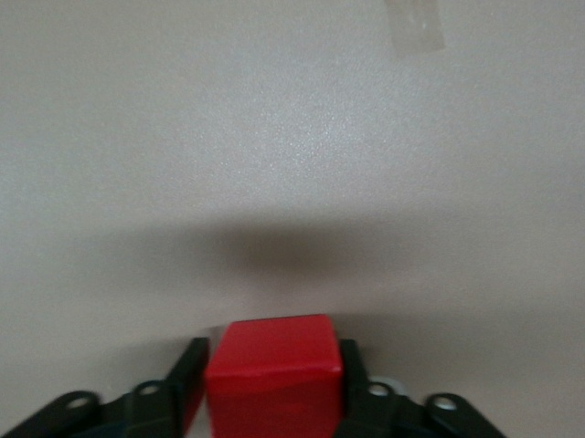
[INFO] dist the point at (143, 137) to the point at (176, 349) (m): 0.100
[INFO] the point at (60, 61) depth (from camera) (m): 0.154
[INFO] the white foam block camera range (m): not in view
